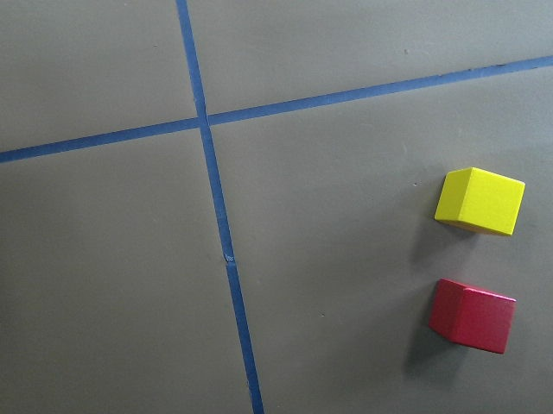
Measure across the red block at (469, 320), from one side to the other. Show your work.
Actual size ≈ 4.9 cm
Edge pixels: (464, 344), (478, 287)
Size in pixels = √((478 - 464)² + (344 - 287)²) = 59 px
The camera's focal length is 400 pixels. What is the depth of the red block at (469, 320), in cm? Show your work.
Depth = focal length · actual size / size in pixels = 400 · 4.9 / 59 = 33.2 cm
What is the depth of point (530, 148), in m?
0.395
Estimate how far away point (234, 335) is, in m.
0.377
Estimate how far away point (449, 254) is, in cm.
38.9
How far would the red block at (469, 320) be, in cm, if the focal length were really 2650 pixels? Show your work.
Depth = focal length · actual size / size in pixels = 2650 · 4.9 / 59 = 220.1 cm
